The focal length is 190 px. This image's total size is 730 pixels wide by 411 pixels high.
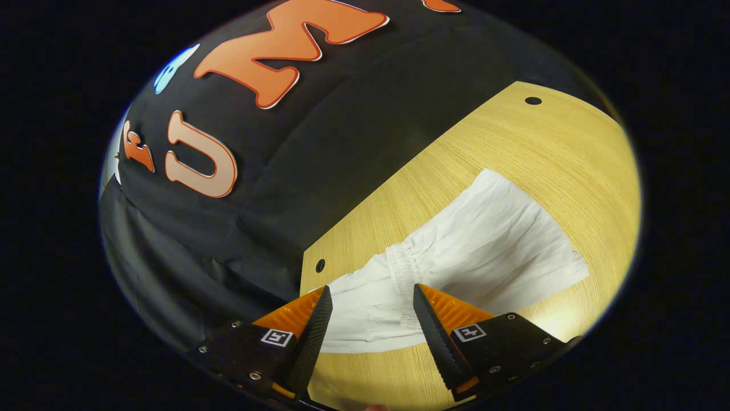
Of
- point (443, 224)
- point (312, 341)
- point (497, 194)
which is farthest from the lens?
point (443, 224)

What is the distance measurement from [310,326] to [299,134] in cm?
42.2

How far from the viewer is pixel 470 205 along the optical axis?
26.7 centimetres

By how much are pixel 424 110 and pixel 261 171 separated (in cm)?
47.1

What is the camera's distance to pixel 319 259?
641 mm

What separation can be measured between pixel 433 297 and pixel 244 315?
2.784 feet

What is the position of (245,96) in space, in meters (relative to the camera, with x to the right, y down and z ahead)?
(-0.263, -0.281, 0.253)

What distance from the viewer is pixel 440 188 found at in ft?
1.253

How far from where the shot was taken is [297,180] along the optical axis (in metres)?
0.488

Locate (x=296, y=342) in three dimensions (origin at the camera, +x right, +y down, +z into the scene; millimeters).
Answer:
(-35, 75, 63)

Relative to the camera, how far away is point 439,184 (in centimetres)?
38.8

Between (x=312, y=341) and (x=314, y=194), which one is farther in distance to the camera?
(x=314, y=194)

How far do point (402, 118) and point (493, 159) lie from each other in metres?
0.240

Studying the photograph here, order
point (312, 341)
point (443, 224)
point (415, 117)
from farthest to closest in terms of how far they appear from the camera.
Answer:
1. point (415, 117)
2. point (443, 224)
3. point (312, 341)

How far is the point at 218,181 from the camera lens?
0.429 metres

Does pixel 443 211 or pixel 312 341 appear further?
pixel 443 211

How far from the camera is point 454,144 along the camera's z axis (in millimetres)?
415

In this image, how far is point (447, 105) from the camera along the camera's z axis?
0.370 m

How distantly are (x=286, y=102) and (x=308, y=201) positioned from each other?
35.4 cm

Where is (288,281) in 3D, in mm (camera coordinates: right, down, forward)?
(-390, 408, 794)

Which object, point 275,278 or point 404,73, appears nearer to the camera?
point 404,73

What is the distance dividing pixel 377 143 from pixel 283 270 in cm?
75.5

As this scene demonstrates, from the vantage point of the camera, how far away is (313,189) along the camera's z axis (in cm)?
52.6
